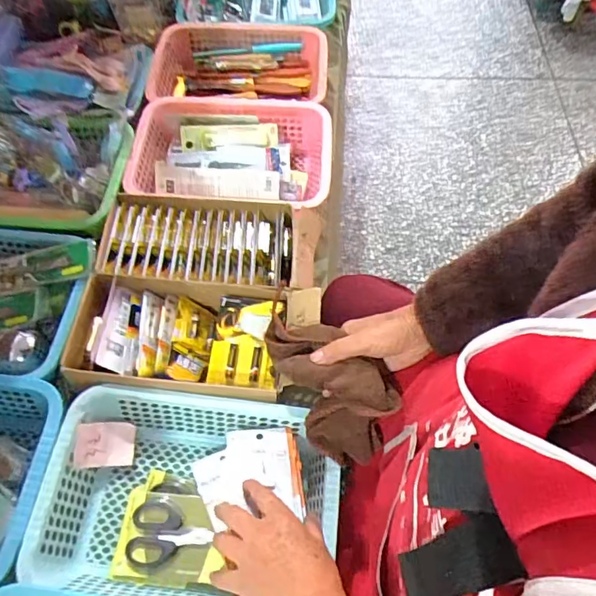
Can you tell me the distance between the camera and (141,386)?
1.900 ft

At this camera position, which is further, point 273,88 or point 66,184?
point 273,88

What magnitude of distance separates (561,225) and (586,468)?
0.960 ft

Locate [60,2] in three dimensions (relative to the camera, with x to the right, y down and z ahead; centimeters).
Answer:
(-42.7, -53.1, 90.3)

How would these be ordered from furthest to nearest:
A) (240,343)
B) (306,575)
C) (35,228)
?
(35,228)
(240,343)
(306,575)

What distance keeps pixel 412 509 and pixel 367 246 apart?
969 millimetres

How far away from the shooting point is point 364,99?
1.566 m

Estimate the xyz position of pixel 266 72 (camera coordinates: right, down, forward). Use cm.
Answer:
(-5.9, -41.2, 92.1)

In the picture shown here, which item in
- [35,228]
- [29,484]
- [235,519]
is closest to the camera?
[235,519]

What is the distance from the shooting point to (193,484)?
589 millimetres

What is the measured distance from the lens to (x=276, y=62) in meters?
0.931

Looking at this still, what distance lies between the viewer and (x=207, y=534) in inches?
21.63

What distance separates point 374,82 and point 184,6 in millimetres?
802

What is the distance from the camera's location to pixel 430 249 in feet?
4.220

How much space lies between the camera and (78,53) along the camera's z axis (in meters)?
0.848

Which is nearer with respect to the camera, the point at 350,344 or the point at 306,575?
the point at 306,575

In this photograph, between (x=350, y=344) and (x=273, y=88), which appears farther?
(x=273, y=88)

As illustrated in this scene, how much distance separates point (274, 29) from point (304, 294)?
1.949 feet

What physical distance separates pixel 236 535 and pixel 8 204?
1.914ft

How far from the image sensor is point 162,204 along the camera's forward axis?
2.337 feet

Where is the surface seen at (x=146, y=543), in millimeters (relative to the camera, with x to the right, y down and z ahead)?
(-163, 264, 540)

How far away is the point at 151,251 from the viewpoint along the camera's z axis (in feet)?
2.262

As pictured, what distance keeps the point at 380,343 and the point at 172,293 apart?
298 millimetres
